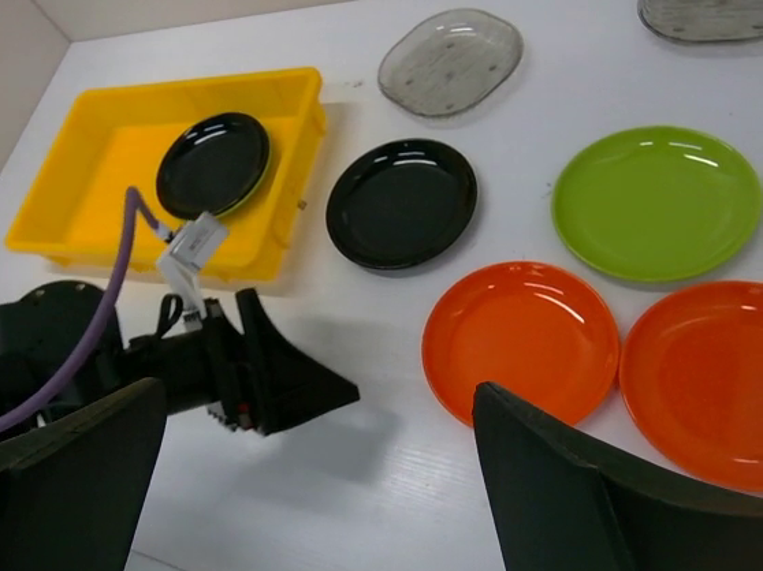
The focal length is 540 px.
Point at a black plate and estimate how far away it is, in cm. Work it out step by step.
Pixel: (402, 204)
Endpoints: (328, 204), (475, 204)
Apparent span = 475 - 328 = 147 px
Real span ≈ 14.7 cm
Distance from the camera = focal length * real span / apparent span = 540 * 14.7 / 147 = 54.0 cm
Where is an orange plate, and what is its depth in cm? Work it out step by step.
Pixel: (524, 327)
Endpoints: (423, 343), (618, 343)
Apparent span = 618 - 423 = 195 px
Real span ≈ 15.1 cm
Distance from the camera = focal length * real span / apparent span = 540 * 15.1 / 195 = 41.8 cm
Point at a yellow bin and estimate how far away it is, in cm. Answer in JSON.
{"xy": [114, 140], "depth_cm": 74.9}
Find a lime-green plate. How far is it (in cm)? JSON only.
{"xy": [658, 204], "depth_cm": 44.6}
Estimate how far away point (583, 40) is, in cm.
54.1
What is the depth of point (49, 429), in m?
0.104
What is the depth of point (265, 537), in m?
0.457
